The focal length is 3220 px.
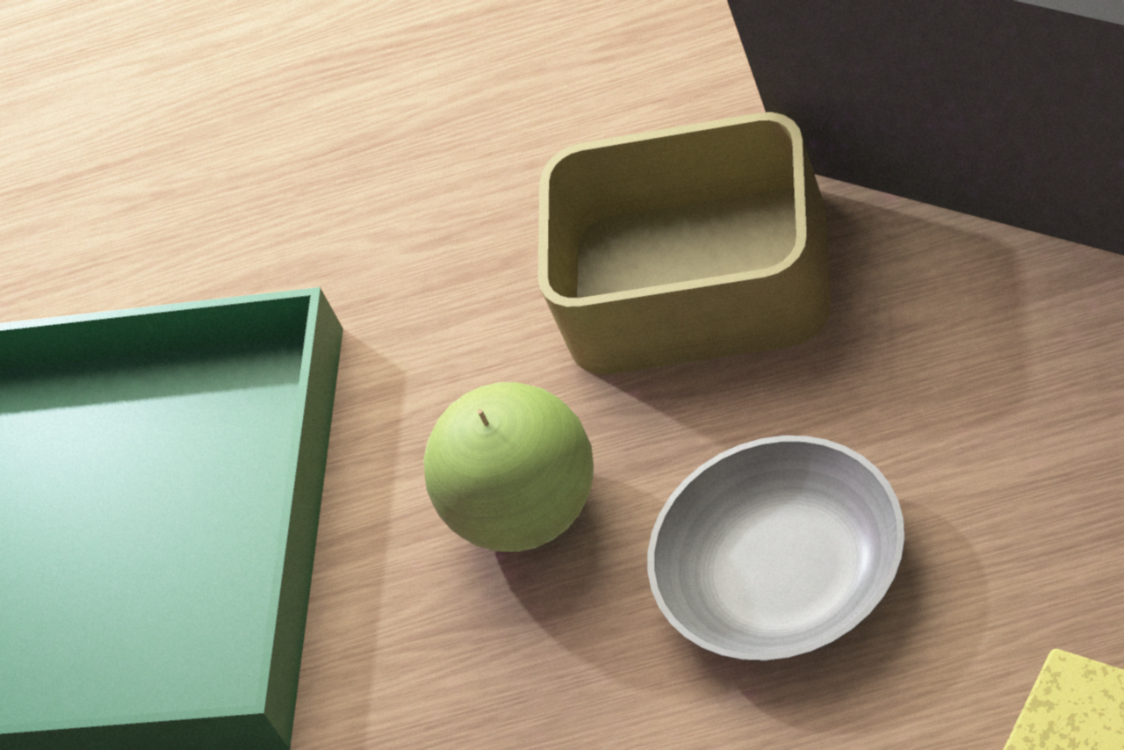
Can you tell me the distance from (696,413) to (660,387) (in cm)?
2.4

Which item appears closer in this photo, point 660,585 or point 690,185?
point 660,585

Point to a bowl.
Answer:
(775, 547)

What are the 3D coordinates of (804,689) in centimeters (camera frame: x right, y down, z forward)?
(10.4, 13.5, 138.3)

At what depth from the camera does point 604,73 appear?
63.67 inches

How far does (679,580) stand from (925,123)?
0.237 m

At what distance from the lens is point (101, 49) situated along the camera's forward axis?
172.5cm

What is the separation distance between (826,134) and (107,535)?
0.389 m

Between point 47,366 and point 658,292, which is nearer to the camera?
point 658,292

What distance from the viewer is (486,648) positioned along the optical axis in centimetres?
144.0

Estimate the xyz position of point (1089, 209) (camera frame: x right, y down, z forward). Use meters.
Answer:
(0.237, -0.075, 1.450)

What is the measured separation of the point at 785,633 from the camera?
4.580 feet

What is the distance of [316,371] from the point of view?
1.523 m

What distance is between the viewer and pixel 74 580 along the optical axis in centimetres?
152.1

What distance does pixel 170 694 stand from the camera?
4.817 ft

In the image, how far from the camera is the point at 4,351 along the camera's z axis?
1.596 meters

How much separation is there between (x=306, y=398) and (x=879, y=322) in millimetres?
269

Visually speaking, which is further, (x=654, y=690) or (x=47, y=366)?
(x=47, y=366)
